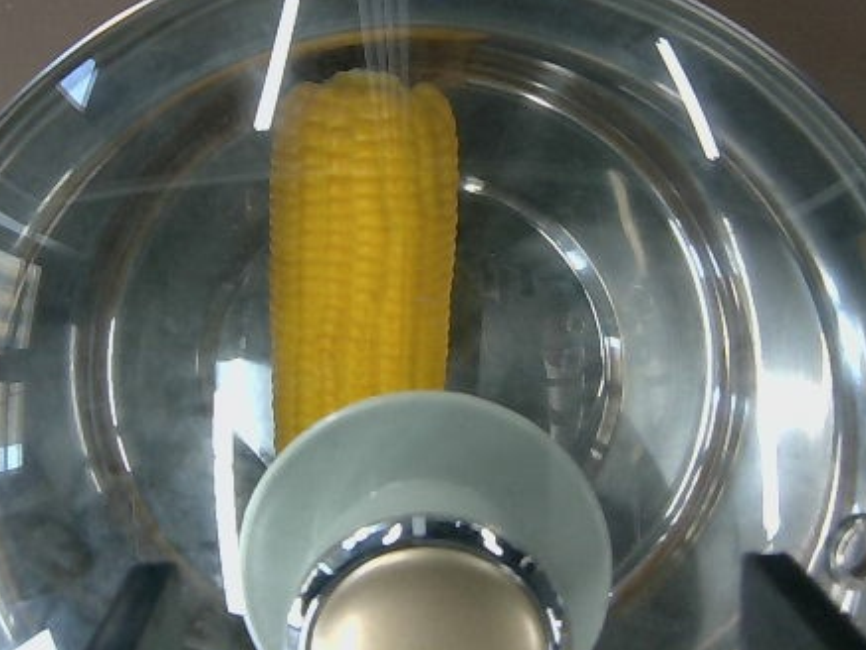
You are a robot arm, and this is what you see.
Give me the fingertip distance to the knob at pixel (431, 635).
Around 19 millimetres.
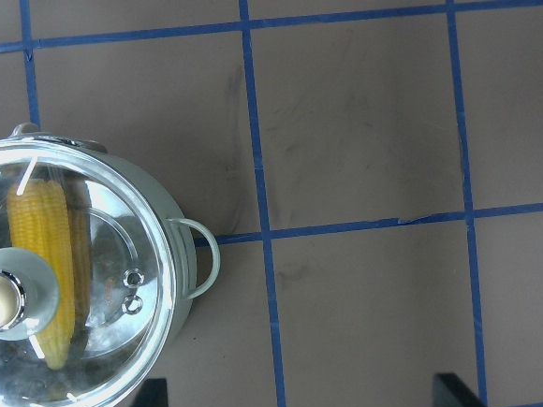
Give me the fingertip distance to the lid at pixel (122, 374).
Around 268 millimetres.
